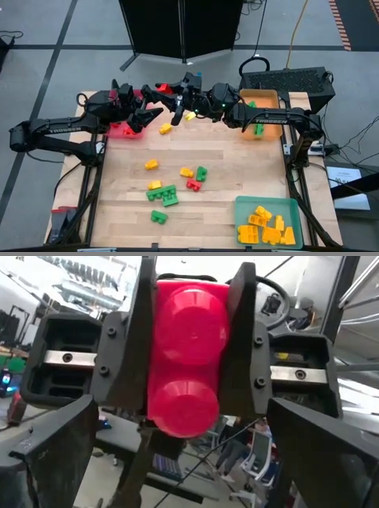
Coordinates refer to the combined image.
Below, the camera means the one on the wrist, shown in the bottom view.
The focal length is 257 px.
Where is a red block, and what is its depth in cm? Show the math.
Pixel: (186, 354)
Opposite edges: (180, 437), (195, 281)
Span in pixels = √((195 - 180)² + (437 - 281)²) = 157 px
Real span ≈ 6.2 cm
Depth = focal length × real span / span in pixels = 257 × 6.2 / 157 = 10.1 cm
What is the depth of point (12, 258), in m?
4.888
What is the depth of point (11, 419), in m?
3.761
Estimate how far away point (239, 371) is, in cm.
10.5
